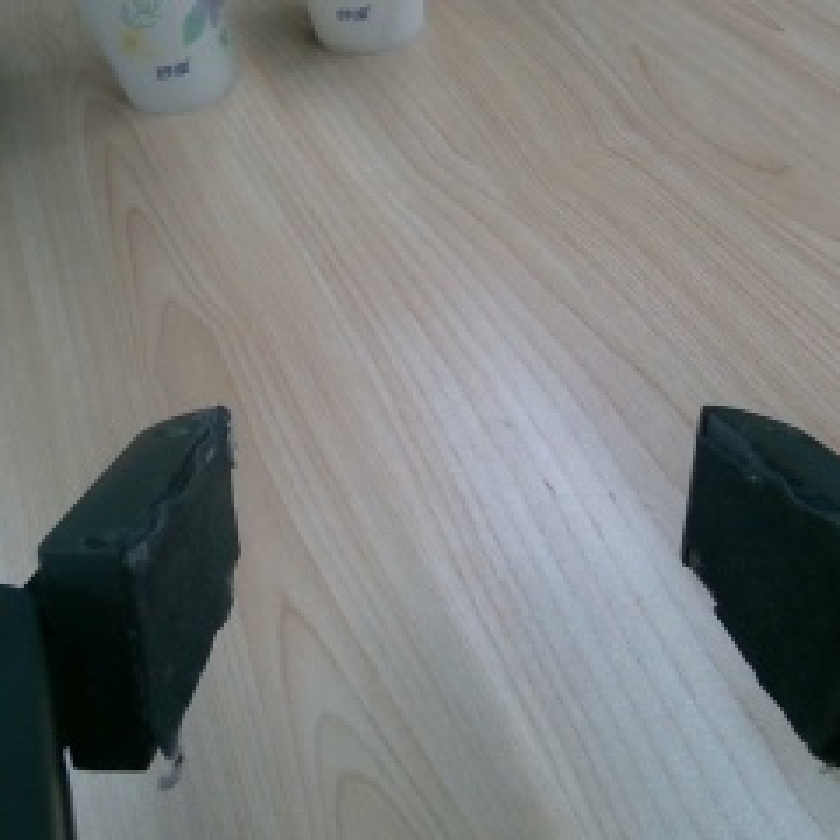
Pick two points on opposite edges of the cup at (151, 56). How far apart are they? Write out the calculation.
Real size ~ 5.3 cm
Edge pixels: (106, 56), (232, 56)
Size in the image = 232 - 106 = 126 px
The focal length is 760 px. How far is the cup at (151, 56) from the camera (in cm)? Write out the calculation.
Distance = focal length * real size / size in the image = 760 * 5.3 / 126 = 32.0 cm
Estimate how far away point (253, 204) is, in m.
0.30
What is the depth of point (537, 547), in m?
0.21
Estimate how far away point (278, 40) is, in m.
0.36
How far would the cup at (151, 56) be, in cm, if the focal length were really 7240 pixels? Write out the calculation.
Distance = focal length * real size / size in the image = 7240 * 5.3 / 126 = 304.5 cm
